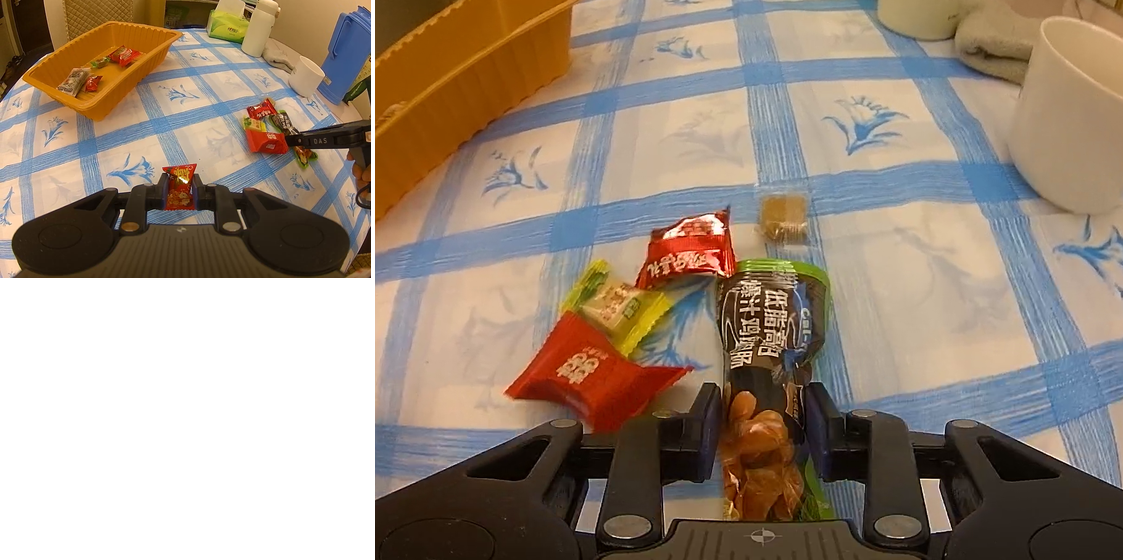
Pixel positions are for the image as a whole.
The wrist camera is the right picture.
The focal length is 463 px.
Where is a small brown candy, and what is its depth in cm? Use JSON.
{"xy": [783, 218], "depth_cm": 20.6}
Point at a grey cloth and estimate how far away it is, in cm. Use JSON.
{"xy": [992, 41], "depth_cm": 26.2}
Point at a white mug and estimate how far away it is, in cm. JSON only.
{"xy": [1090, 116], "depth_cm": 15.9}
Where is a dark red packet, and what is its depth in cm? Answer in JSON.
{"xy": [689, 251], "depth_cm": 19.5}
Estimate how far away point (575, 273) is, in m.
0.213
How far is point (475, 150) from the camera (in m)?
0.279
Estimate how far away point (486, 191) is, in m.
0.253
